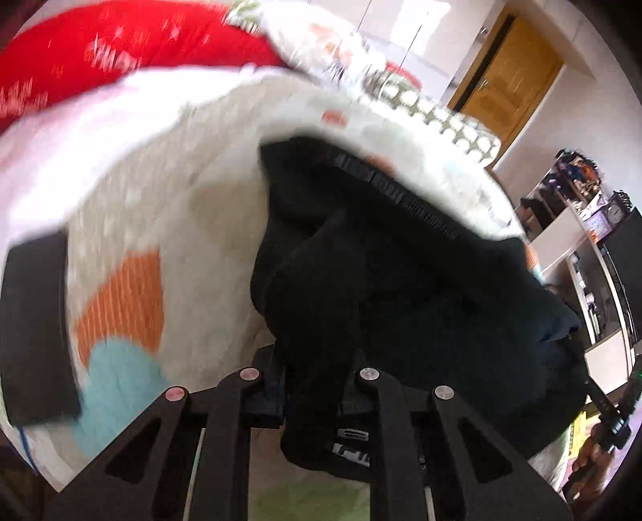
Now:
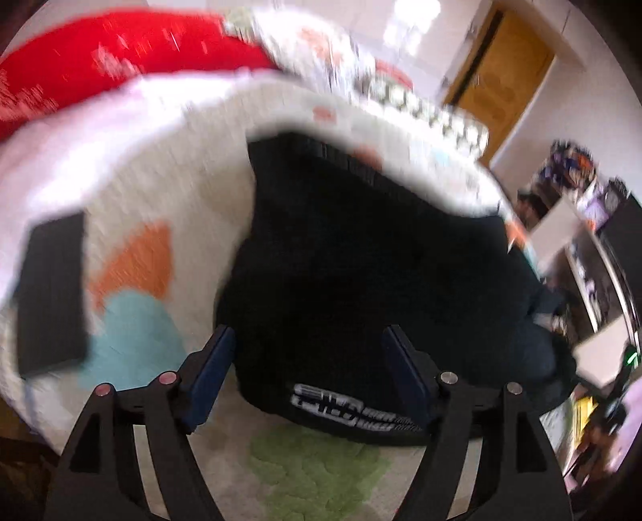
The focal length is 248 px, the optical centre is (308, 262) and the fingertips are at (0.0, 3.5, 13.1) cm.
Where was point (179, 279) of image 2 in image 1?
[171, 326]
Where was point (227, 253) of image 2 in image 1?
[226, 292]
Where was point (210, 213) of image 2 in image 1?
[205, 239]
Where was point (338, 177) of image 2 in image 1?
[357, 190]
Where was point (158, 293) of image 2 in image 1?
[148, 342]
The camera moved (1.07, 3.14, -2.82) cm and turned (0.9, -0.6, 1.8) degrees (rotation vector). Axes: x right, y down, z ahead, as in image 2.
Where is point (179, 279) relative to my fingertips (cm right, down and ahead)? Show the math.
Same point in image 1: (171, 326)
Lens distortion: too large to triangulate
Depth by eye ≈ 16.1 cm
Right of the camera ≈ -9.3 cm
Down from the camera ≈ 1.3 cm
Offset = (right, down, depth) − fingertips = (-9.3, 1.3, 16.1) − (0.0, 3.5, 13.1) = (-9.3, -2.2, 3.0) cm
Between the fingers? no
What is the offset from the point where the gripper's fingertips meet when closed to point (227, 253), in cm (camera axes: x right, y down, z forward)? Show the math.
Same point in image 1: (226, 292)
Lens distortion: small
With the camera's turn undone = (226, 292) rotated by (-0.9, 0.6, -1.8) degrees = (230, 298)
Parallax in y = 298 − 253 = 45 px
Pixels from centre = 298 − 262 = 36 px
Depth = (focal length × move down − pixels from centre × move ahead) ÷ parallax = (248 × 3.14 − 36 × (-2.82)) ÷ 45 = (778.72 − (-101.52)) ÷ 45 = 880.24 ÷ 45 = 19.6 cm
Right of the camera ≈ -6.7 cm
Down from the camera ≈ -0.7 cm
Offset = (right, down, depth) − fingertips = (-6.7, -0.7, 19.6) − (0.0, 3.5, 13.1) = (-6.7, -4.2, 6.5) cm
Between the fingers? no
